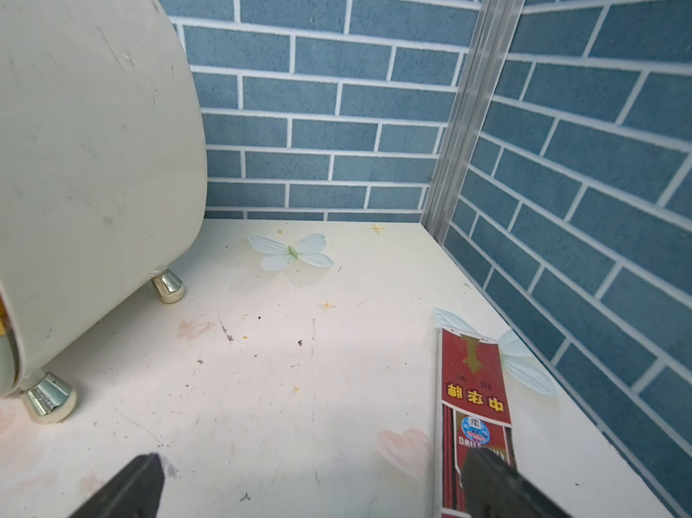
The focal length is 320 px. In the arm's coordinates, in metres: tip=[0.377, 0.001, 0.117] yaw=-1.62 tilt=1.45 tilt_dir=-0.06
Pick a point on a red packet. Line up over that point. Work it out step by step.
Red packet: at (474, 395)
Spot straight below the gripper: below the picture
Offset right in the picture ≈ 0.138 m
Offset up in the picture ≈ 0.108 m
Picture right, in the arm's axes = (cos(yaw), sin(yaw)) = (cos(-1.62), sin(-1.62)) = (-0.049, -0.999)
Picture up, in the arm's axes = (-sin(yaw), cos(yaw)) = (0.999, -0.049)
Move = offset right × picture right + offset up × picture up = 0.138 × (-0.049, -0.999) + 0.108 × (0.999, -0.049) = (0.101, -0.143) m
New position = tip + move = (0.377, 0.001) + (0.101, -0.143) = (0.478, -0.142) m
Distance to move = √(0.101² + (-0.143)²) = 0.175 m
Lined up before the move (within 0.02 m)? 0.175 ≥ 0.02, so no
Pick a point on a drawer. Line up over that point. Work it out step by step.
Drawer: at (52, 136)
Spot straight below the gripper: below the picture
Offset right in the picture ≈ -0.116 m
Offset up in the picture ≈ 0.097 m
Picture right, in the arm's axes = (cos(yaw), sin(yaw)) = (cos(-1.62), sin(-1.62)) = (-0.049, -0.999)
Picture up, in the arm's axes = (-sin(yaw), cos(yaw)) = (0.999, -0.049)
Move = offset right × picture right + offset up × picture up = -0.116 × (-0.049, -0.999) + 0.097 × (0.999, -0.049) = (0.103, 0.111) m
New position = tip + move = (0.377, 0.001) + (0.103, 0.111) = (0.480, 0.112) m
Distance to move = √(0.103² + 0.111²) = 0.151 m
Lined up before the move (within 0.02 m)? 0.151 ≥ 0.02, so no
